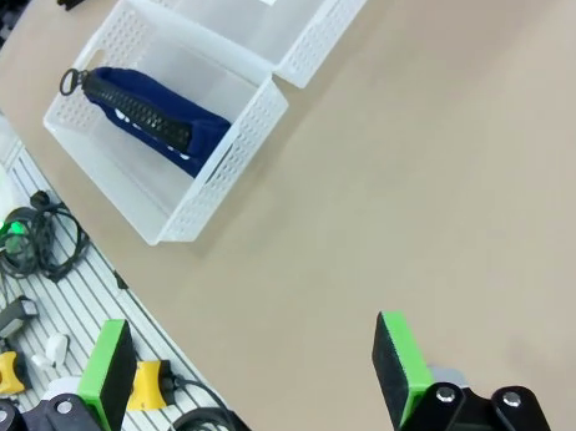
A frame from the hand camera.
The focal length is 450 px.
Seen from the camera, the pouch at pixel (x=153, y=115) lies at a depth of 0.452 meters.
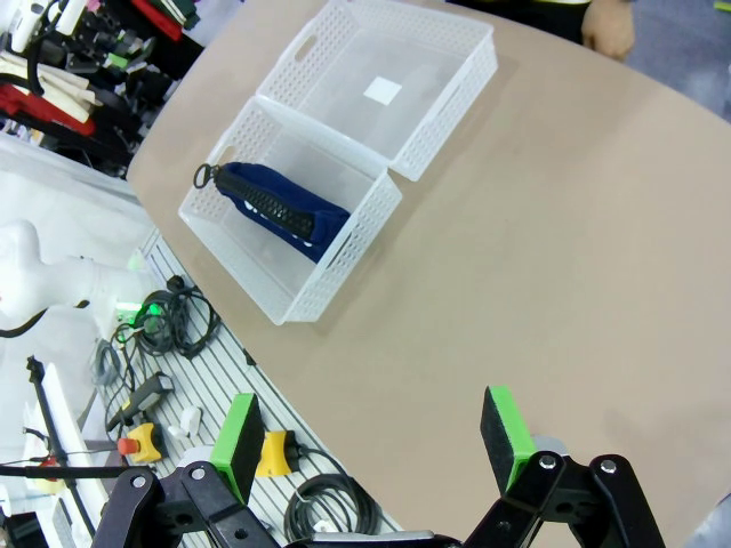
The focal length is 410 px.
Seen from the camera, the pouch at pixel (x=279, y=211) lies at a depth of 0.466 meters.
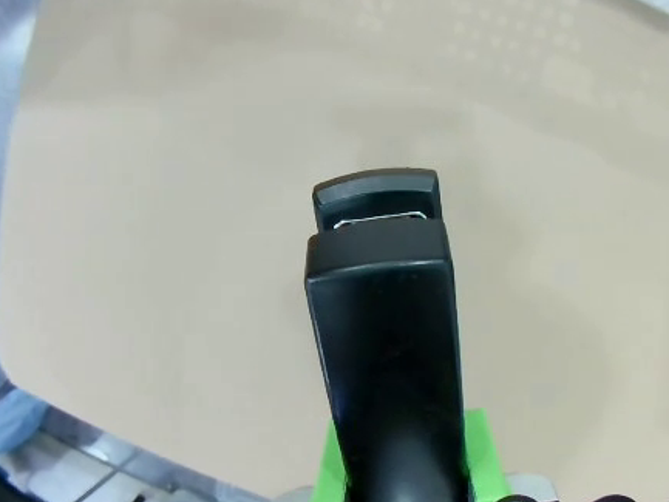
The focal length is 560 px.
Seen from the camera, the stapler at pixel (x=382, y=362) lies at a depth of 0.110 meters.
